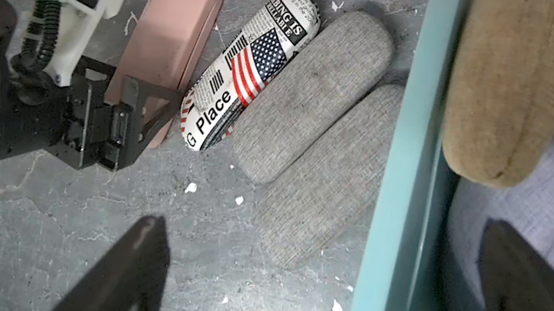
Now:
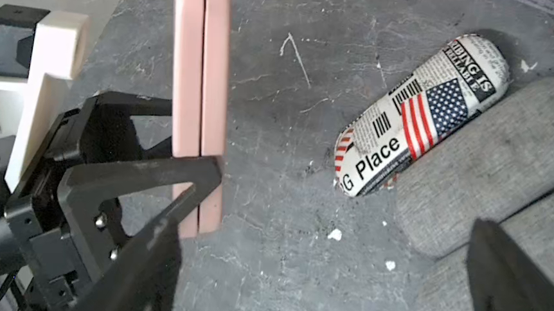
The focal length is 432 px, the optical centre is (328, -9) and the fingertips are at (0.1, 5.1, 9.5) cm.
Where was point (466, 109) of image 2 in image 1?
[284, 53]
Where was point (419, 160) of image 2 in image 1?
[250, 105]
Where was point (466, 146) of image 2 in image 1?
[285, 84]
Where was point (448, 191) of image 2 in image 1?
[273, 126]
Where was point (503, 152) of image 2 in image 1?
[313, 83]
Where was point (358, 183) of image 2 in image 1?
[199, 138]
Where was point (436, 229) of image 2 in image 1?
[265, 160]
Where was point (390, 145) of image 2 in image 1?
[223, 98]
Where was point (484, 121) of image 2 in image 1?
[299, 60]
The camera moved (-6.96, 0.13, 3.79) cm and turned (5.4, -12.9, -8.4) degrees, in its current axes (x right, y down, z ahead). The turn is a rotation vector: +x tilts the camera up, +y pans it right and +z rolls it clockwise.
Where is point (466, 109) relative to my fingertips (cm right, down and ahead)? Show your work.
In image 1: (284, 53)
Lens distortion: small
Corrected for the turn = (284, 53) rotated by (-5.4, 12.9, 8.4) degrees = (370, 95)
Shift in x = 370 - 466 = -96 px
Pixels from centre = 370 - 328 = 42 px
Depth = (focal length · move right - pixels from centre · move ahead) / shift = (432 · (-6.96) - 42 · 3.79) / (-96) = (-3006.72 - 159.18) / (-96) = -3165.9 / (-96) = 33.0 cm
Right of the camera ≈ 10.6 cm
Down from the camera ≈ 8.4 cm
Offset = (right, down, depth) - fingertips = (10.6, 8.4, 33.0) - (0.1, 5.1, 9.5) = (10.5, 3.3, 23.5) cm
Between the fingers? no
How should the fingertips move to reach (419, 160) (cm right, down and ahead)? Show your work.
In image 1: (250, 105)
Lens distortion: small
Corrected for the turn = (250, 105) rotated by (-5.4, 12.9, 8.4) degrees = (328, 141)
Shift in x = 328 - 419 = -91 px
Pixels from centre = 328 - 328 = 0 px
Depth = (focal length · move right - pixels from centre · move ahead) / shift = (432 · (-6.96) - 0 · 3.79) / (-91) = (-3006.72 - 0) / (-91) = -3006.72 / (-91) = 33.0 cm
Right of the camera ≈ 7.1 cm
Down from the camera ≈ 12.1 cm
Offset = (right, down, depth) - fingertips = (7.1, 12.1, 33.0) - (0.1, 5.1, 9.5) = (7.0, 7.0, 23.5) cm
Between the fingers? no
